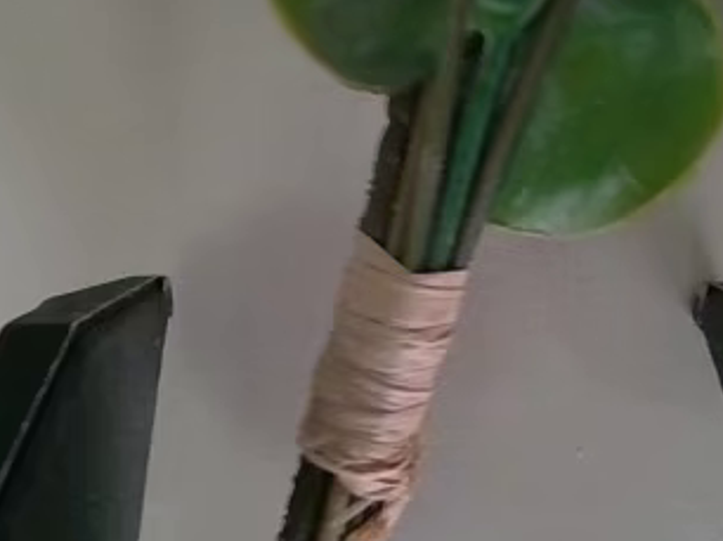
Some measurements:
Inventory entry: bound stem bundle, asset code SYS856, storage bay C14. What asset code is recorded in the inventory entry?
The recorded asset code is SYS856.
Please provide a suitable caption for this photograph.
A bundle of stems with rounded green leaves is bound with a tan wrapping and seen between dark gripper fingers.
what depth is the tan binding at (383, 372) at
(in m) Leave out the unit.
0.090
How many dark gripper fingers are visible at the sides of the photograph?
Two gripper fingers
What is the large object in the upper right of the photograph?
It is a glossy, rounded green leaf, which may be artificial.
